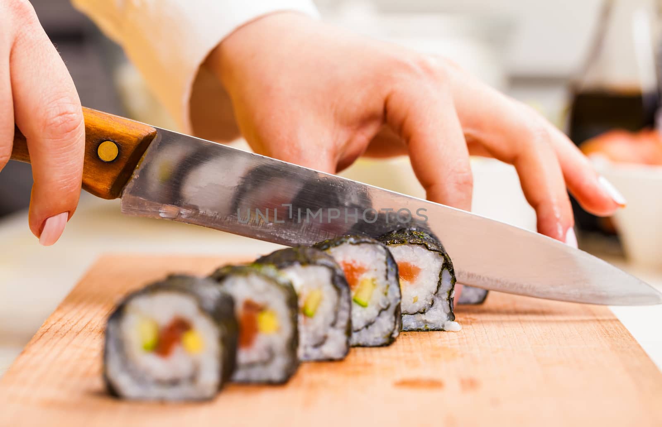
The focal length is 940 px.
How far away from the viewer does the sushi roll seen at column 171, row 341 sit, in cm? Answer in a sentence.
The range from the camera to the sushi roll seen at column 171, row 341 is 27.3 cm.
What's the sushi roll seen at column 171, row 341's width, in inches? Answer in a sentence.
The sushi roll seen at column 171, row 341 has a width of 1.7 in.
